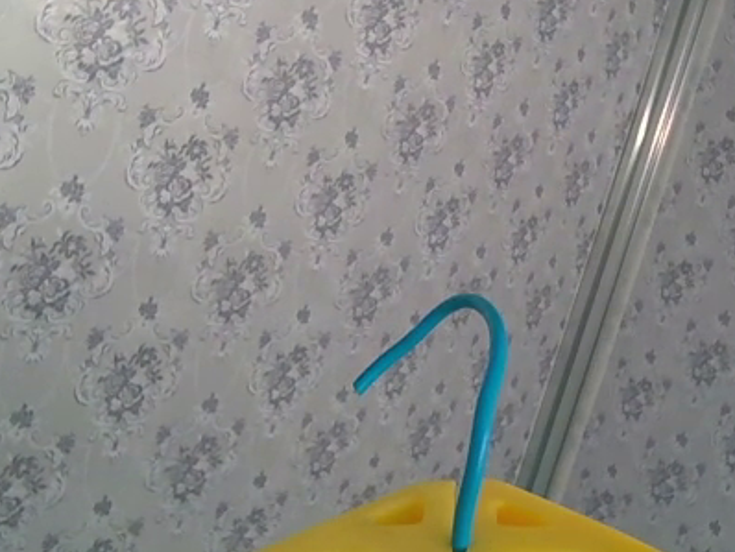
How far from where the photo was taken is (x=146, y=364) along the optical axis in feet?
1.505

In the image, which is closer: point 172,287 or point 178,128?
point 178,128

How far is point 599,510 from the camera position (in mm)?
764

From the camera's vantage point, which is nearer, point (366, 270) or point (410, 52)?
point (410, 52)

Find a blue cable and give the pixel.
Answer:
[488,390]

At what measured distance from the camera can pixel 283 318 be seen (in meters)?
0.516

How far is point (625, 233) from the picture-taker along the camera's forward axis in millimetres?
738

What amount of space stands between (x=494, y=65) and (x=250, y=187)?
233 mm

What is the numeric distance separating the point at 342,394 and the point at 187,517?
5.54 inches

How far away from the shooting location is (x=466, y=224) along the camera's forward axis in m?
0.610

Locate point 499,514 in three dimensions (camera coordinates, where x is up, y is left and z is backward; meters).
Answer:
(-0.027, -0.015, -0.082)

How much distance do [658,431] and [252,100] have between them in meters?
0.530

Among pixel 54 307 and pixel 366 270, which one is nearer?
pixel 54 307

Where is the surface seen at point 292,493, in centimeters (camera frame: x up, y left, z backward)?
(-16.9, 5.7, -57.7)

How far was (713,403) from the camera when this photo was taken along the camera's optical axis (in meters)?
0.681

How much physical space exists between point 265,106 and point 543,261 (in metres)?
0.355

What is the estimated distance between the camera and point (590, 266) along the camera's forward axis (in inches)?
29.80

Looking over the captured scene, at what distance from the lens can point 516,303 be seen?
2.276 ft
